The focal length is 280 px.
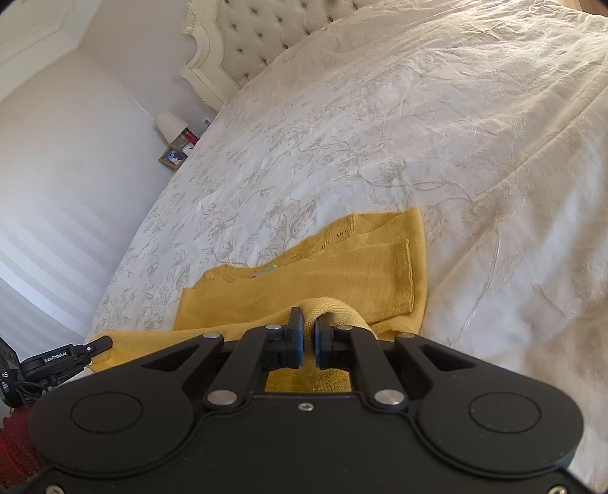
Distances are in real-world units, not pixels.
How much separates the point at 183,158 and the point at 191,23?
1017mm

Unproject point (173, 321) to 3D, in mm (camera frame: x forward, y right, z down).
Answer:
(497, -263, 143)

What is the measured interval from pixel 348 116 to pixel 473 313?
47.8cm

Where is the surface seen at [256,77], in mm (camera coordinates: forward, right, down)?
(1389, -294, -976)

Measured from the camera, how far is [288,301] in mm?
330

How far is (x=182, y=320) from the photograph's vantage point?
462mm

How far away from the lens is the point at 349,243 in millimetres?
326

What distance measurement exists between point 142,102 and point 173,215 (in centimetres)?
162.6

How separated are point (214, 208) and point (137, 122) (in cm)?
180.8

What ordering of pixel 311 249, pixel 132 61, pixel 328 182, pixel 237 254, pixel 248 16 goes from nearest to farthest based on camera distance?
pixel 311 249 < pixel 328 182 < pixel 237 254 < pixel 248 16 < pixel 132 61

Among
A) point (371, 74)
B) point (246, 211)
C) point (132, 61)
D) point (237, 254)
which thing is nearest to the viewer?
point (237, 254)

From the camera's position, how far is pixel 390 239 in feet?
0.96

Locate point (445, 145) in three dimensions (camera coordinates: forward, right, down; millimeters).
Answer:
(313, 175, -132)

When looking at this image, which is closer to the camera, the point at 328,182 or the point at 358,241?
the point at 358,241

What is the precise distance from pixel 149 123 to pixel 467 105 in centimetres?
231.1

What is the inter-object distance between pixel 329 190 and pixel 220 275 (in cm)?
23.5

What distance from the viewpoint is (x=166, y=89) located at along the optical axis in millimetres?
1683

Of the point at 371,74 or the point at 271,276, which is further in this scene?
the point at 371,74

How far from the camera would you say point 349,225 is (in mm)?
341

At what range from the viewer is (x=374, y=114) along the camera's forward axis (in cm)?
48.2

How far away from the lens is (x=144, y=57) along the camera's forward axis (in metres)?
1.45

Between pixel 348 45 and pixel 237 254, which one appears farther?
pixel 348 45

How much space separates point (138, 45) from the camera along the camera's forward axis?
1358 millimetres
